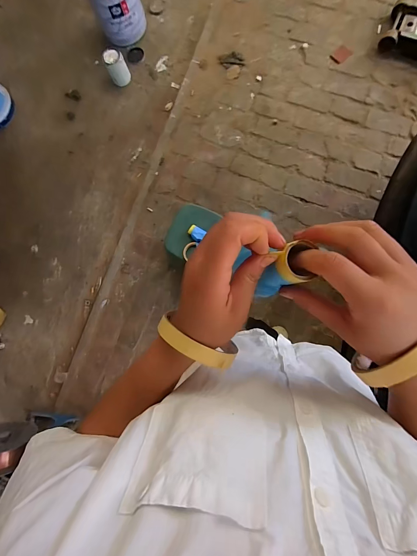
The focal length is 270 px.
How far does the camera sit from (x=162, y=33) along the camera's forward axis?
1.554 meters

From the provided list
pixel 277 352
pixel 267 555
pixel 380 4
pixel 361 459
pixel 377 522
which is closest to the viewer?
pixel 267 555

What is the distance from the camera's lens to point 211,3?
1565 mm

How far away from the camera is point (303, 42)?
1.512m

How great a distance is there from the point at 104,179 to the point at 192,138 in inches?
21.49

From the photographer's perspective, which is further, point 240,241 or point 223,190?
point 223,190

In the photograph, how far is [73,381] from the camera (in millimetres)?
1447

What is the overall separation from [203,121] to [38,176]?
1.014 m

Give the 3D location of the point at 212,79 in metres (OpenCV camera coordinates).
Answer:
(0.024, -1.125, 1.552)

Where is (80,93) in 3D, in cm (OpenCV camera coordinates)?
(-74.5, -107.3, 159.4)

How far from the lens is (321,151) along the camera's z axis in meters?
1.475

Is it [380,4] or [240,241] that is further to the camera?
[380,4]

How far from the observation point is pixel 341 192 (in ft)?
4.611

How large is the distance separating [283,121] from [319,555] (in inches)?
67.35

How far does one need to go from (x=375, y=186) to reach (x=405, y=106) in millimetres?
436

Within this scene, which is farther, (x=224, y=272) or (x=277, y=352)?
(x=277, y=352)

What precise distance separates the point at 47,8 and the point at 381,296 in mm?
2397

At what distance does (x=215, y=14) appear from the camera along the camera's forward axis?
60.63 inches

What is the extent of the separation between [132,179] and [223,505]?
5.128 feet

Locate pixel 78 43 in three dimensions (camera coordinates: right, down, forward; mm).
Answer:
(-758, -1362, 1588)

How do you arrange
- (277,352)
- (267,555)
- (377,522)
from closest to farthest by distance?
(267,555), (377,522), (277,352)

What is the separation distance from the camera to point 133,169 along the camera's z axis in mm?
1522

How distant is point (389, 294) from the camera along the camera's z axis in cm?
19.2
